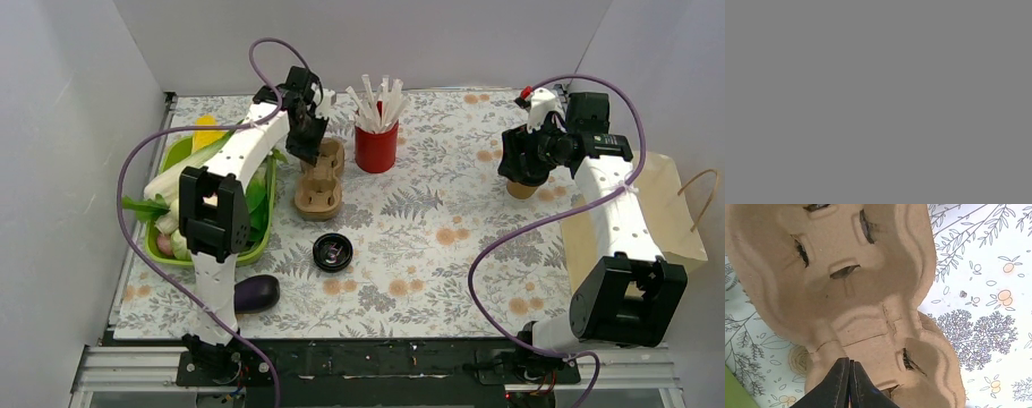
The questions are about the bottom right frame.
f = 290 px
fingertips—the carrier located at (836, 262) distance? approximately 3.1 in
